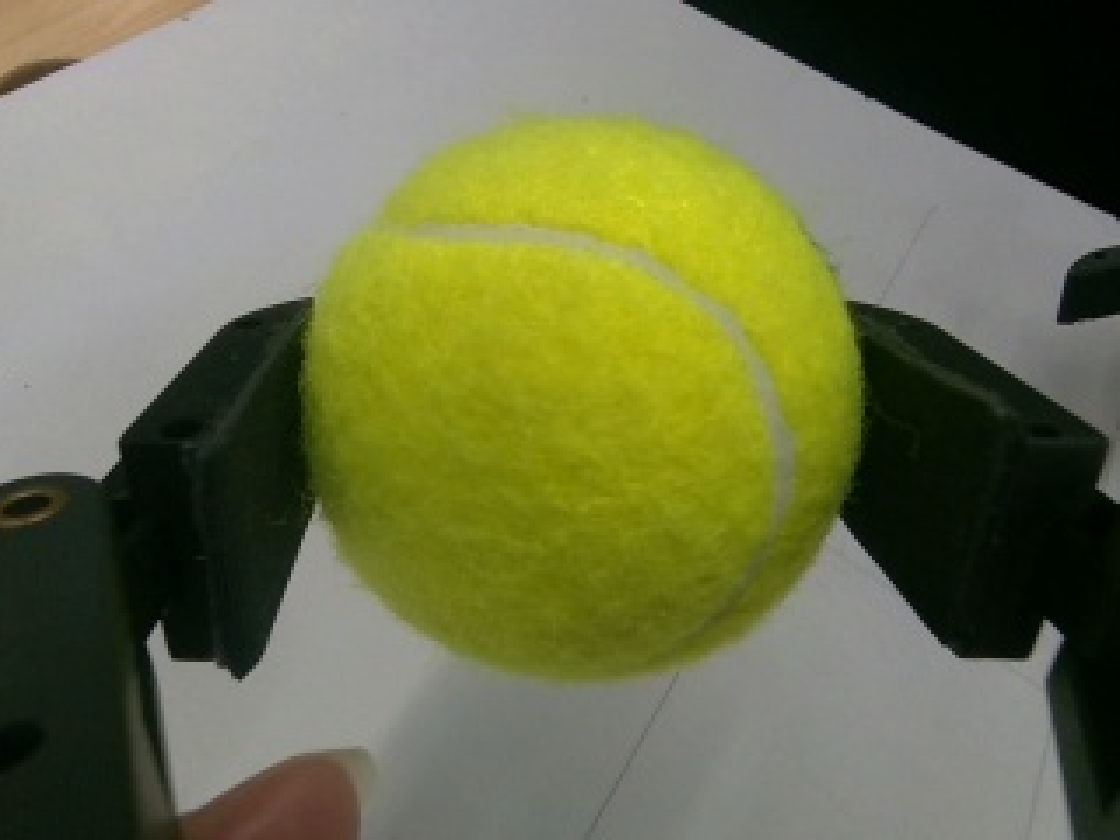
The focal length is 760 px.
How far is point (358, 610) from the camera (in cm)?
19.1
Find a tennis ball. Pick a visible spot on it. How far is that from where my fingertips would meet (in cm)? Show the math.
Where the fingertips would meet: at (555, 387), depth ~ 10.8 cm
Tennis ball: at (586, 369), depth ~ 7.8 cm
Forward = object depth - fingertip depth = 7.8 - 10.8 = -3.0 cm
Right of the fingertips ~ 0.2 cm
Down from the fingertips ~ -0.1 cm
Distance = sqrt(forward**2 + right**2 + down**2) = sqrt((-3.0)**2 + 0.2**2 + (-0.1)**2) = 3.0 cm
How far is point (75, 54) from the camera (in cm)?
32.6
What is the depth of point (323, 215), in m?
0.27
